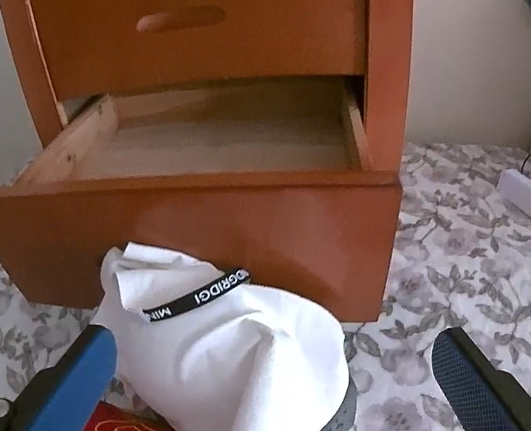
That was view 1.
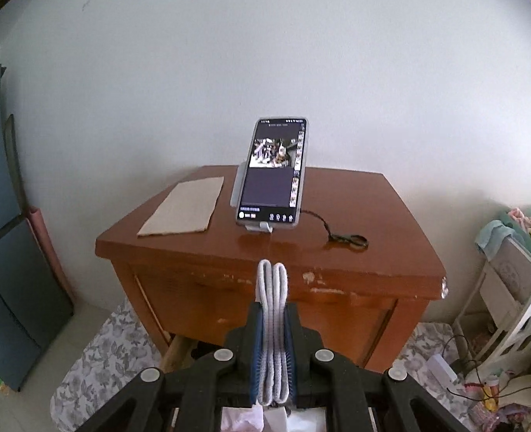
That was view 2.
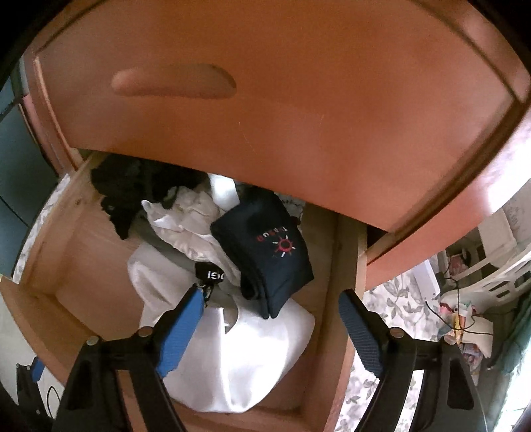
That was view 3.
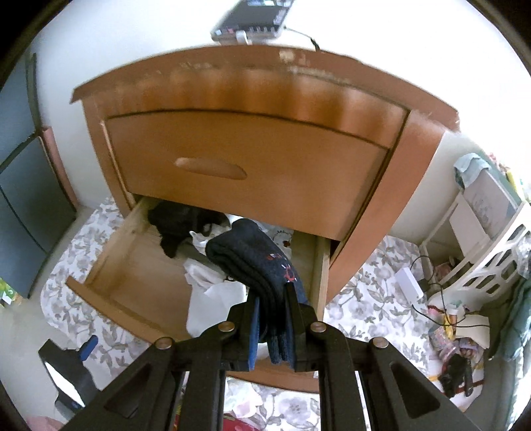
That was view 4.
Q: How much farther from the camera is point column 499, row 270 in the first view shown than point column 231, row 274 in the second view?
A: 239 mm.
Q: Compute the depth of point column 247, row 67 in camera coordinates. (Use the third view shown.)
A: About 73 mm.
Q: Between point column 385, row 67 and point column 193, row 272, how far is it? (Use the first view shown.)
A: About 277 mm.
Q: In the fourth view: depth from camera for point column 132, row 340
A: About 367 mm.
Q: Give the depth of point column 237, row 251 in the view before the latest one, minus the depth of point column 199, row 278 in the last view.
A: -94 mm.
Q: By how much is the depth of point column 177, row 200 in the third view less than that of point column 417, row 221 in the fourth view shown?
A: 423 mm.
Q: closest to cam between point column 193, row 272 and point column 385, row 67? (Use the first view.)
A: Point column 193, row 272.
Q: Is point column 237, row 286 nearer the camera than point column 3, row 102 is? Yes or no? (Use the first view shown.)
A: Yes.
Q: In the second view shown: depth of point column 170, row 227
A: About 315 mm.
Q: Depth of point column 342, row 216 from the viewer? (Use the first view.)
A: About 248 mm.
